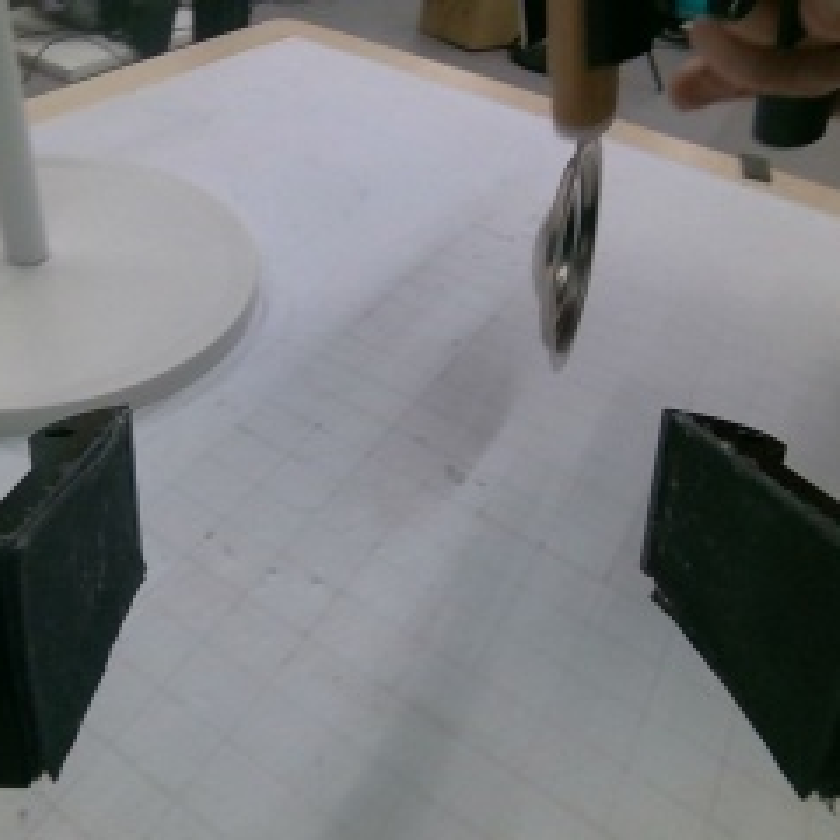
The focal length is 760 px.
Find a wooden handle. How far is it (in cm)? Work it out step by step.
Position in the image: (582, 85)
Edge pixels: (551, 70), (617, 70)
Size in the image = 617 - 551 = 66 px
True size ~ 1.6 cm
Distance from the camera = focal length * true size / size in the image = 760 * 1.6 / 66 = 18.4 cm
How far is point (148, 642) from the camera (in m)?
0.224
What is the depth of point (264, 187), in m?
0.440
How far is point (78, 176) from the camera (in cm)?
40.1
